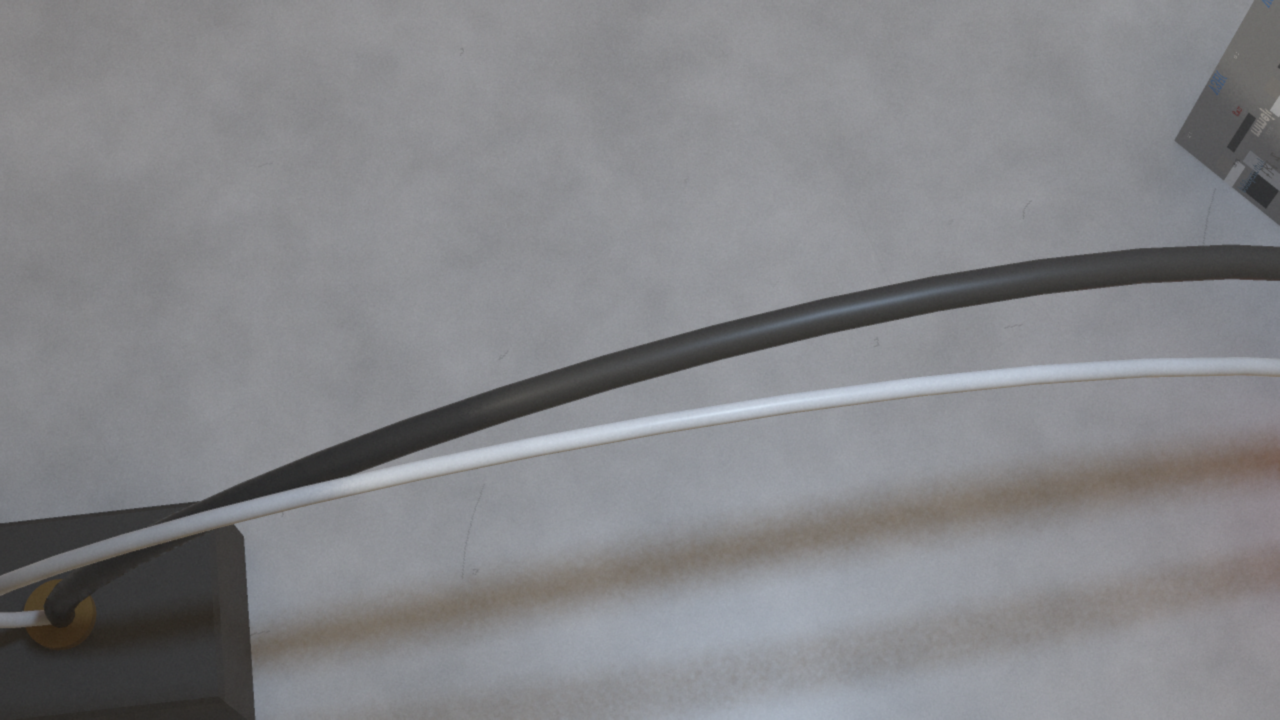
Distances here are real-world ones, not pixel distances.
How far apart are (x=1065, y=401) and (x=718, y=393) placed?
131 millimetres

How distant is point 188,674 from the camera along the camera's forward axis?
0.749 m

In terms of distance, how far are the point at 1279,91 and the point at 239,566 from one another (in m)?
0.409

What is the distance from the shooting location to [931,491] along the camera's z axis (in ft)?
2.723

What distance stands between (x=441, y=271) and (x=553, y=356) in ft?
0.182

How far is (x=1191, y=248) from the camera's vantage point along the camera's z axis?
0.594 meters

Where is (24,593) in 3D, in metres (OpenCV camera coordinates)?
(-0.210, 0.080, 0.758)

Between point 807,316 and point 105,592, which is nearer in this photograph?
point 807,316

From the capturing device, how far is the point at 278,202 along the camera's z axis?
866 mm

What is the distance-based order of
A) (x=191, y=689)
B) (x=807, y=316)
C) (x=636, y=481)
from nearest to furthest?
(x=807, y=316) < (x=191, y=689) < (x=636, y=481)

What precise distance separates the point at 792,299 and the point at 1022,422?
0.099 meters

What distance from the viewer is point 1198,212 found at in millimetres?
862

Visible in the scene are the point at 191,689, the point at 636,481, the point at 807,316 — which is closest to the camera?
the point at 807,316

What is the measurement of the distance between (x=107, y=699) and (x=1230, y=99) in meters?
0.452

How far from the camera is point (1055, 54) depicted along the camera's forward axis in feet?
2.893

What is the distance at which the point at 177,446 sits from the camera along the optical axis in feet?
2.748

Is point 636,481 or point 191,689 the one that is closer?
point 191,689

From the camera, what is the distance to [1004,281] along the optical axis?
1.905 ft

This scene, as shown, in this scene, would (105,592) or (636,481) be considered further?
(636,481)

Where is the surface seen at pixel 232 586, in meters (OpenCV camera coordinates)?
(-0.144, 0.080, 0.788)

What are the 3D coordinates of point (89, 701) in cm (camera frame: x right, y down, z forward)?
(-18.5, 11.5, 74.7)

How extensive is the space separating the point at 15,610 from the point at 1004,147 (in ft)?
1.342

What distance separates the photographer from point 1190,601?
0.817 m
